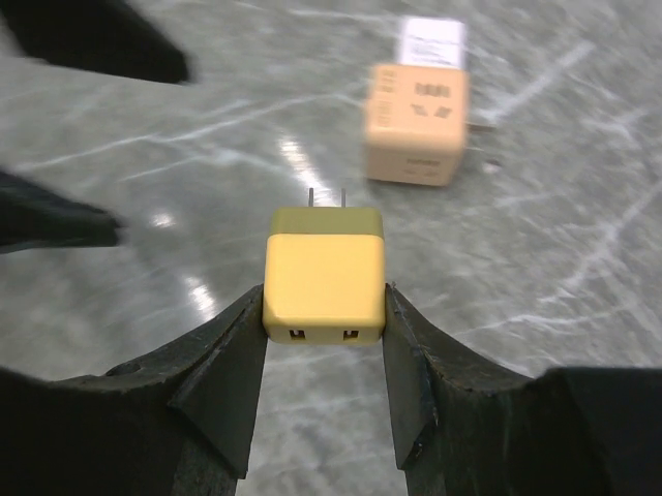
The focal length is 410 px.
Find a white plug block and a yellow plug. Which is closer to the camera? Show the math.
White plug block: pixel (433, 42), depth ≈ 27.5 cm
Yellow plug: pixel (323, 277), depth ≈ 13.3 cm
Comparison: 13.3 < 27.5
Closer: yellow plug
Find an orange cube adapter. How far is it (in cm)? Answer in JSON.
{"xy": [416, 124], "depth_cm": 22.9}
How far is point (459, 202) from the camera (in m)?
0.279
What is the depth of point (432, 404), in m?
0.065
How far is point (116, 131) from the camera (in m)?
0.308
